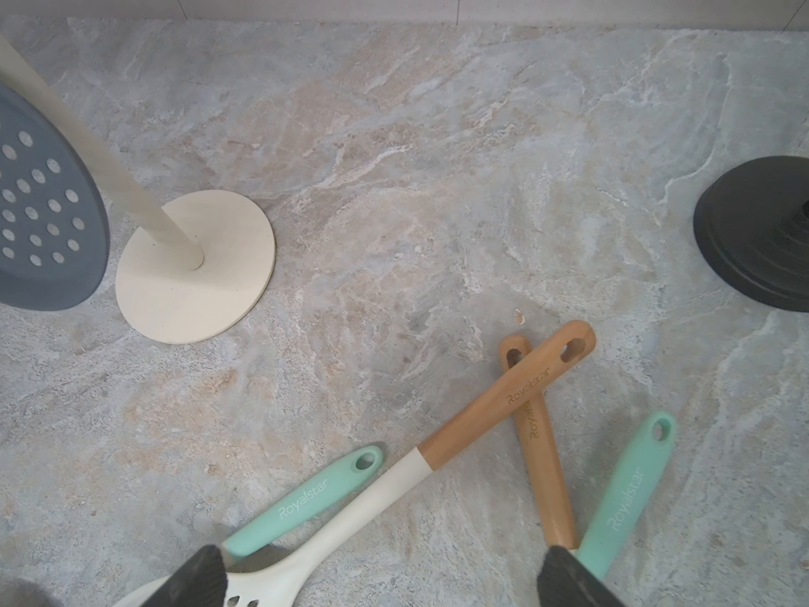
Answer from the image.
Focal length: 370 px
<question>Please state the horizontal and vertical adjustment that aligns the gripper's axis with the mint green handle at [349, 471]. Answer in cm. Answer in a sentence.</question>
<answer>In the gripper's own frame, pointing the fingers straight at the mint green handle at [349, 471] calls for a shift of 2.1 cm to the left and 8.9 cm down.</answer>
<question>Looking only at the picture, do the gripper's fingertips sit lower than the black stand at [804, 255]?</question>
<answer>Yes.</answer>
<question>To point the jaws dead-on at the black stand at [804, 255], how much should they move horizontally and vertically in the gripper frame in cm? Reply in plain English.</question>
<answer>Needs 28.4 cm to the right and 3.0 cm up to point at the black stand at [804, 255].</answer>
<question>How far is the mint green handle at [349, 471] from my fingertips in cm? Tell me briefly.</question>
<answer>About 15.4 cm.</answer>
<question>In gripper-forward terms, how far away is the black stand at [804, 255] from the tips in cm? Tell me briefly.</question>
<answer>Estimated 18.9 cm.</answer>
